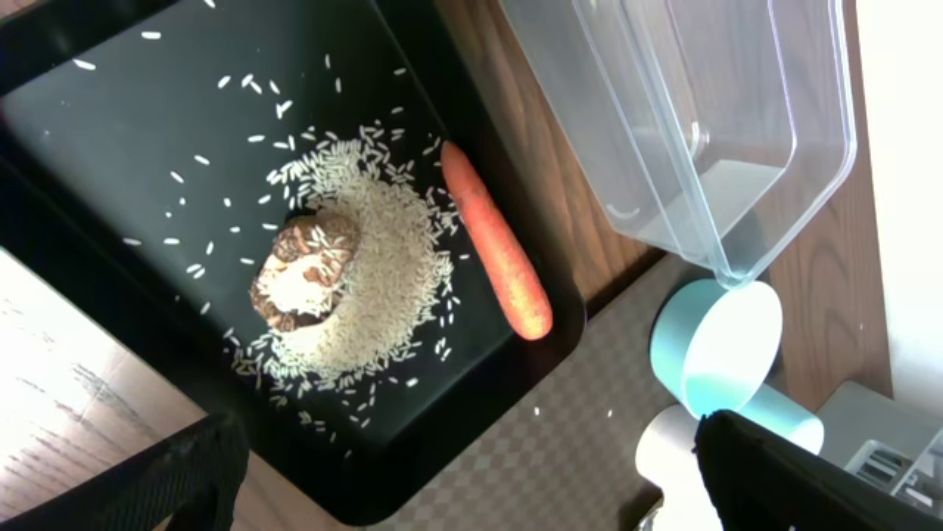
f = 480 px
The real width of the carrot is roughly two centimetres.
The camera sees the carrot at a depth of twenty-nine centimetres.
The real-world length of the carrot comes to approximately thirteen centimetres.
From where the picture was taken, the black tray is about twenty centimetres away.
